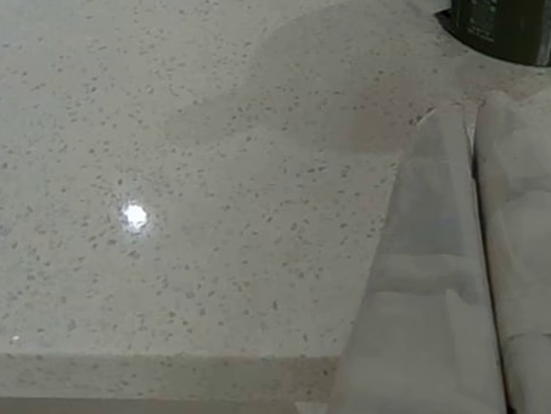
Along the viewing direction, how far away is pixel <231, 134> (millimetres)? approx. 428 millimetres
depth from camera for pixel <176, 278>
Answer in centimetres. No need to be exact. approx. 37 centimetres
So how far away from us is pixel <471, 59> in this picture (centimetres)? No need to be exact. approx. 46 centimetres
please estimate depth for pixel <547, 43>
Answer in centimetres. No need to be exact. approx. 44 centimetres
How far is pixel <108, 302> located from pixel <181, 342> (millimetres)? approx. 41 millimetres
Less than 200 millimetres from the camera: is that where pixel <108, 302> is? no
